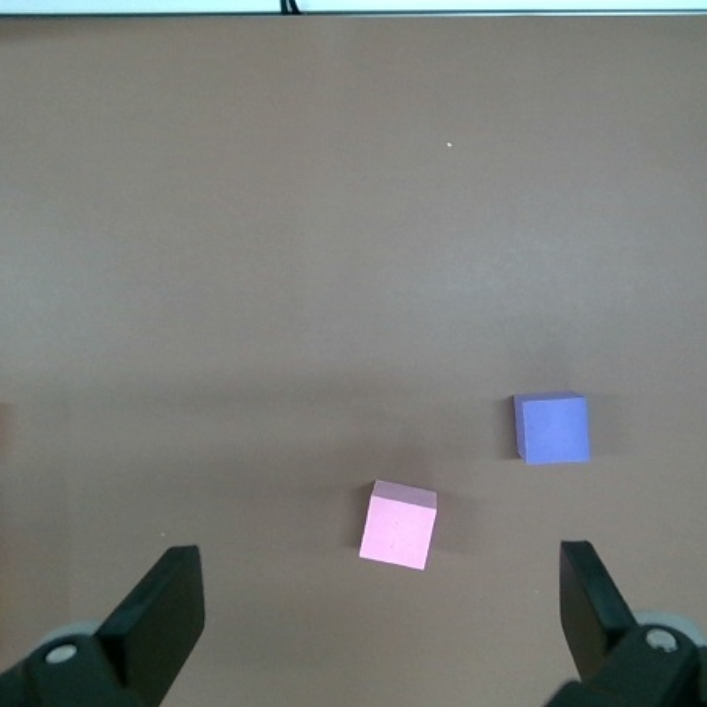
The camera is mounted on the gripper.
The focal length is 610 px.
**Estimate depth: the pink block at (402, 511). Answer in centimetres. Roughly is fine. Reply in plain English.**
Relative to the camera, the pink block at (402, 511) sits at a depth of 57 cm.

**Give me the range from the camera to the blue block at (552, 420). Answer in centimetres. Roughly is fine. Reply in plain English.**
Seen from the camera, the blue block at (552, 420) lies at a depth of 56 cm.

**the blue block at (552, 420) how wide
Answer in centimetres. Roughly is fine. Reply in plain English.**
Width-wise, the blue block at (552, 420) comes in at 6 cm.

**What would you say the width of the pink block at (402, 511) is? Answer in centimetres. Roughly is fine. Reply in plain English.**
The pink block at (402, 511) is approximately 6 cm in width.

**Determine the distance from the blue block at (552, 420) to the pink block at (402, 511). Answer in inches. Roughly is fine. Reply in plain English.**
The direct distance between the blue block at (552, 420) and the pink block at (402, 511) works out to 6 in.

